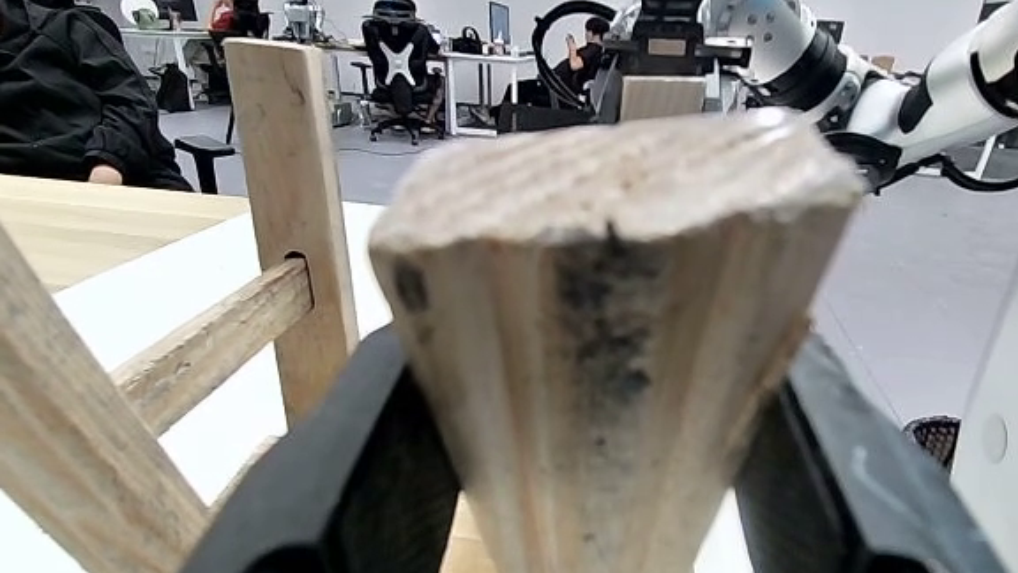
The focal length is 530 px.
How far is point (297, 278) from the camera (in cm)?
19.6
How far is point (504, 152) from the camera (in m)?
0.065
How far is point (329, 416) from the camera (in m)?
0.061
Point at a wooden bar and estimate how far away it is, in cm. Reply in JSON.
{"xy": [167, 379], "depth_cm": 13.3}
